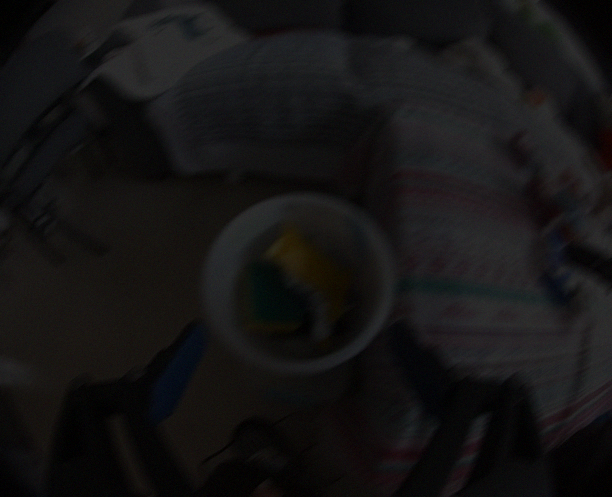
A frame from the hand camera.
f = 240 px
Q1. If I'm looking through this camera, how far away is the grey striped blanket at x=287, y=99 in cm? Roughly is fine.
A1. 40 cm

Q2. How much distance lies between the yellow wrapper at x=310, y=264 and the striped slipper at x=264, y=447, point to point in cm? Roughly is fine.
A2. 38 cm

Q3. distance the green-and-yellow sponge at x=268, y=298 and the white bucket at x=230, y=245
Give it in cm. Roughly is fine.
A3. 8 cm

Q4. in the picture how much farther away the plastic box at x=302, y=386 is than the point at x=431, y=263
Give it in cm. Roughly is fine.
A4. 13 cm

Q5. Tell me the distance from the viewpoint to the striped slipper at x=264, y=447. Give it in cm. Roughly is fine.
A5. 35 cm

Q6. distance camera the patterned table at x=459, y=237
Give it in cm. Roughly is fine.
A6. 21 cm

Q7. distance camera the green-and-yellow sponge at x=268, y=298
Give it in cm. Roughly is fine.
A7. 27 cm

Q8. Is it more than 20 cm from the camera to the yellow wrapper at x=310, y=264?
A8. yes

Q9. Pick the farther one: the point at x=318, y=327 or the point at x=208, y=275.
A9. the point at x=318, y=327

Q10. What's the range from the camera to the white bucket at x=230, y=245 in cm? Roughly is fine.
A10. 25 cm

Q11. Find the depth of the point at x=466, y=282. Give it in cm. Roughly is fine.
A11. 19 cm

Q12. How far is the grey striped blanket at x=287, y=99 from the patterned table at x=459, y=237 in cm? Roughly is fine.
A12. 41 cm

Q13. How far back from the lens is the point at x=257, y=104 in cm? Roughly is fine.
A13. 42 cm

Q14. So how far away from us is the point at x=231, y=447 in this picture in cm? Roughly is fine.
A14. 37 cm

